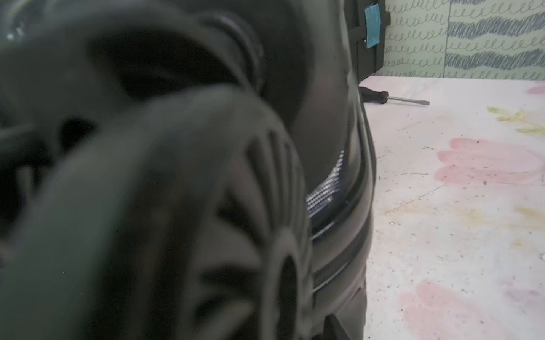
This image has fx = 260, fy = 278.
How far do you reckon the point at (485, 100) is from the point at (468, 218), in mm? around 267mm
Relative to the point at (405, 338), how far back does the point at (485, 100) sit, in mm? around 237mm
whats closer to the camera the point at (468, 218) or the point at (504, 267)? the point at (504, 267)
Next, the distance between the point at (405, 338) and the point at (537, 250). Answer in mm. around 131mm
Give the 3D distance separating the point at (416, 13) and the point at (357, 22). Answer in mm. around 131mm
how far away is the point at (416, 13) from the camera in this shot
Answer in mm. around 557mm
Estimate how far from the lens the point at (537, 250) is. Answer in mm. around 205mm
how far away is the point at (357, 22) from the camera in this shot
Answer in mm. around 539mm
